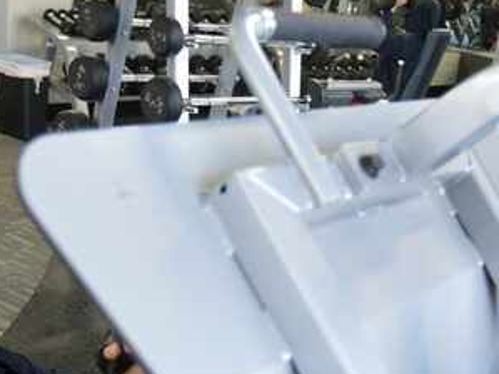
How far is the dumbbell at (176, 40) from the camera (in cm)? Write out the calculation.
Endpoints: (146, 36), (226, 40)
True size ~ 32.6 cm
Apparent size = sqrt((226 - 146)**2 + (40 - 36)**2) = 80 px
Focal length ~ 870 px
Depth = focal length * true size / apparent size = 870 * 32.6 / 80 = 354.5 cm
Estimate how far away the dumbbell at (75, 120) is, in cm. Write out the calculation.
Endpoints: (49, 127), (96, 123)
True size ~ 21.6 cm
Apparent size = sqrt((96 - 49)**2 + (127 - 123)**2) = 47 px
Depth = focal length * true size / apparent size = 870 * 21.6 / 47 = 399.8 cm
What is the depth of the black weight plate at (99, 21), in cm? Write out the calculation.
Endpoints: (76, 21), (117, 21)
True size ~ 17.9 cm
Apparent size = 117 - 76 = 41 px
Depth = focal length * true size / apparent size = 870 * 17.9 / 41 = 379.8 cm
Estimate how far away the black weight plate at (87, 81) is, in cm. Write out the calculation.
Endpoints: (87, 55), (87, 102)
True size ~ 20.6 cm
Apparent size = 102 - 55 = 47 px
Depth = focal length * true size / apparent size = 870 * 20.6 / 47 = 381.3 cm
